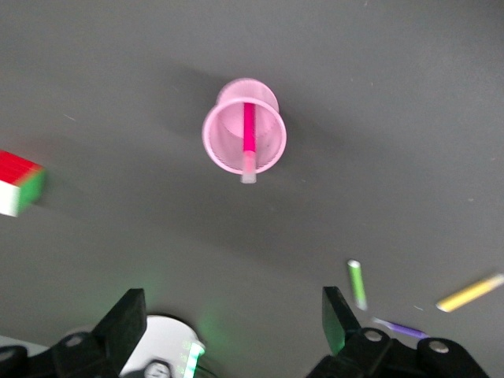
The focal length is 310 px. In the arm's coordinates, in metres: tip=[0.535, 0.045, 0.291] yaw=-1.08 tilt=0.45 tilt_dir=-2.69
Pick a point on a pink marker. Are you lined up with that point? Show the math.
Pink marker: at (247, 155)
Going straight down, the gripper lands at: (247, 153)
Gap right in the picture ≈ 0.000 m
Gap up in the picture ≈ -0.002 m
Picture right, in the arm's axes = (cos(yaw), sin(yaw)) = (cos(-1.08), sin(-1.08)) = (0.471, -0.882)
Picture up, in the arm's axes = (-sin(yaw), cos(yaw)) = (0.882, 0.471)
Move = gap right × picture right + gap up × picture up = 0.000 × (0.471, -0.882) + (-0.002) × (0.882, 0.471) = (-0.002, -0.001) m
New position = tip + move = (0.535, 0.045) + (-0.002, -0.001) = (0.533, 0.044) m
Distance to move = √((-0.002)² + (-0.001)²) = 0.002 m
Lined up (within 0.02 m)? 0.002 < 0.02, so yes
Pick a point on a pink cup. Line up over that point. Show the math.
Pink cup: at (223, 125)
Going straight down, the gripper lands at: (247, 153)
Gap right in the picture ≈ -0.034 m
Gap up in the picture ≈ 0.009 m
Picture right, in the arm's axes = (cos(yaw), sin(yaw)) = (cos(-1.08), sin(-1.08)) = (0.471, -0.882)
Picture up, in the arm's axes = (-sin(yaw), cos(yaw)) = (0.882, 0.471)
Move = gap right × picture right + gap up × picture up = -0.034 × (0.471, -0.882) + 0.009 × (0.882, 0.471) = (-0.008, 0.034) m
New position = tip + move = (0.535, 0.045) + (-0.008, 0.034) = (0.527, 0.079) m
Distance to move = √((-0.008)² + 0.034²) = 0.035 m
Already lined up (within 0.02 m)? 0.035 ≥ 0.02, so no
